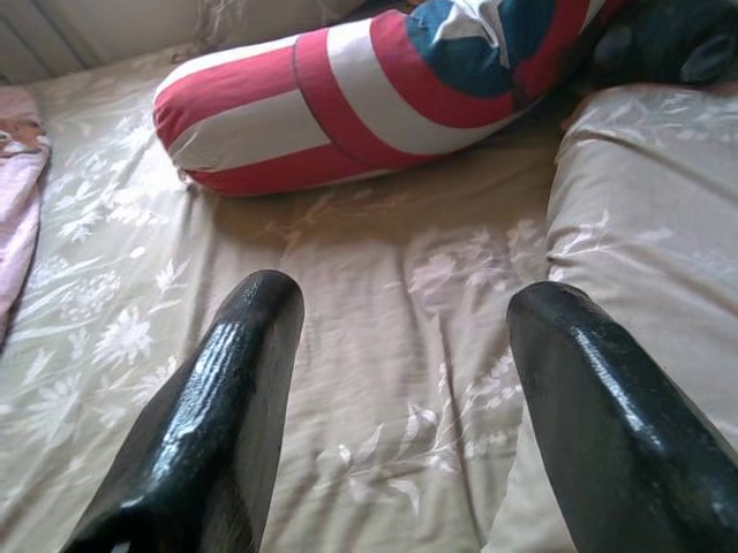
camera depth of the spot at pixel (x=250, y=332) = 0.072 meters
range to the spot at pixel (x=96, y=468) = 0.479 meters
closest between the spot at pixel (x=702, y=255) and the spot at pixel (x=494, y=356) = The spot at pixel (x=702, y=255)
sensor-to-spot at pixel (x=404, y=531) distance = 0.391 meters
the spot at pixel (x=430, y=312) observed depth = 0.533 meters
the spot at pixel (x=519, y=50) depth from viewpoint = 0.580 meters
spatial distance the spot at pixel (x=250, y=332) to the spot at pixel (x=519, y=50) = 0.623 meters
